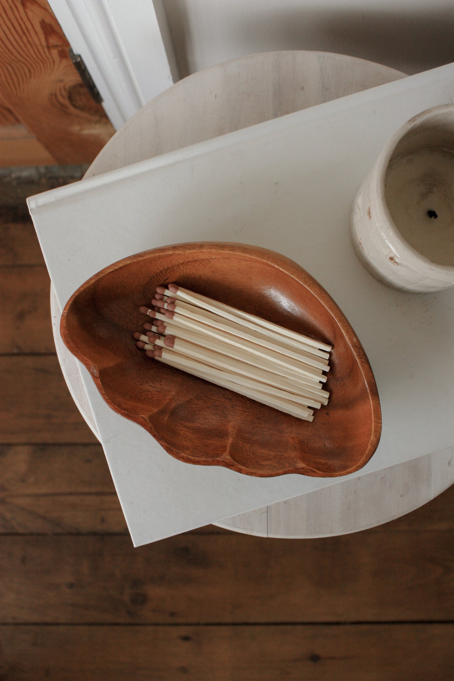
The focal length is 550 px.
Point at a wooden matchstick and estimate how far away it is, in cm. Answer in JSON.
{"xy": [240, 344], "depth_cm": 30.6}
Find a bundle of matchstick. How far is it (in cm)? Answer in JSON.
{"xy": [237, 351], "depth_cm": 31.0}
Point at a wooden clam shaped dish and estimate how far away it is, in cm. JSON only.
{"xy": [213, 406], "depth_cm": 32.4}
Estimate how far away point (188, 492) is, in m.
0.343
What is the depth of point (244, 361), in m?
0.310
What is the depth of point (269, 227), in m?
0.339
